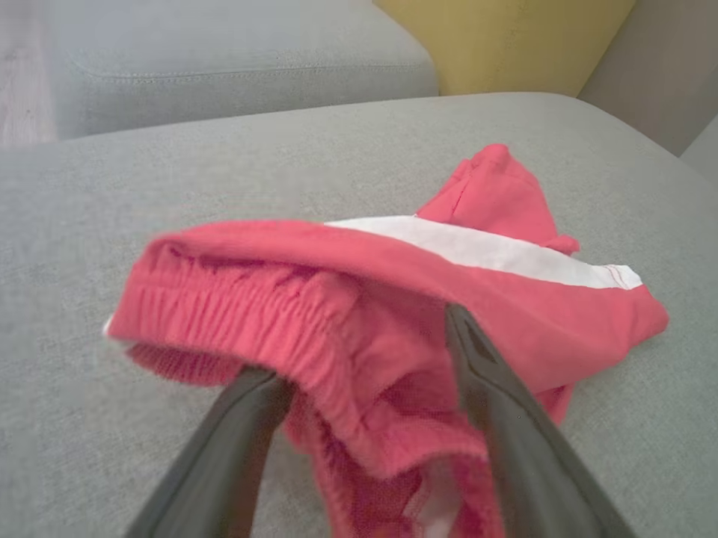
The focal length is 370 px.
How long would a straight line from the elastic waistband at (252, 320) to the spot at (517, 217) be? 215 millimeters
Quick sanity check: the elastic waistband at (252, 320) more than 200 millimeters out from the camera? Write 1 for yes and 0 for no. 0
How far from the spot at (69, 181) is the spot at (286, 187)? 138 millimeters
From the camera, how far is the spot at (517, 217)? 250 millimeters
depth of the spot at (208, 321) 91 millimeters
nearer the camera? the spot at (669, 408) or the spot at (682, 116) The spot at (669, 408)
